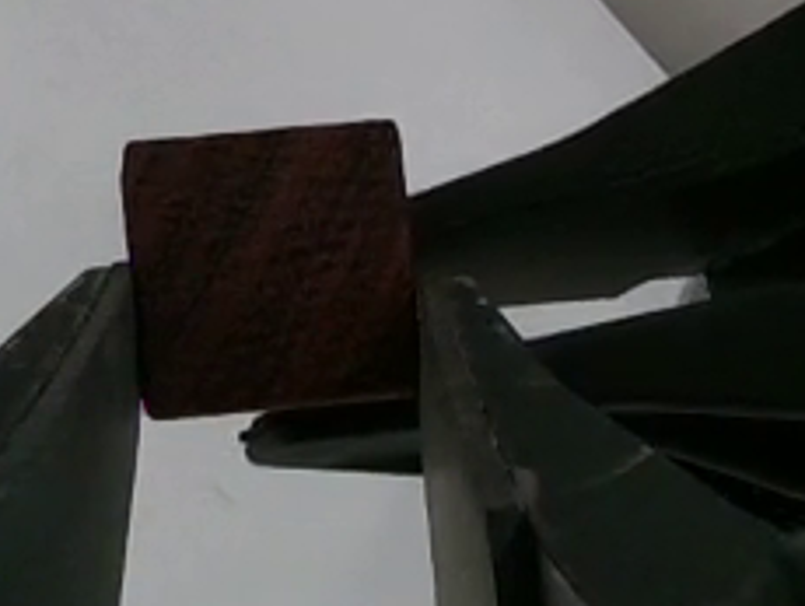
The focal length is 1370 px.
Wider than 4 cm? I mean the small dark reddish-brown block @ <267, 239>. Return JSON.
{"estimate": false}
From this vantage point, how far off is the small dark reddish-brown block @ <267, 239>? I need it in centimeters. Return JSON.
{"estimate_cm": 14.5}
